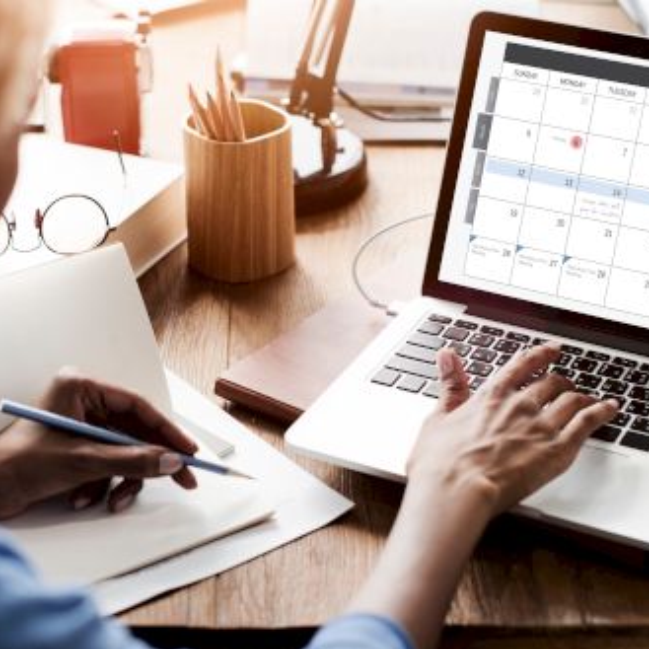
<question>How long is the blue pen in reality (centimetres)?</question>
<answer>15 centimeters.</answer>
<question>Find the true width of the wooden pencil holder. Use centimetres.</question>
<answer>7 centimeters.</answer>
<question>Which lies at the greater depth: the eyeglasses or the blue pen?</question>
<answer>The eyeglasses.</answer>
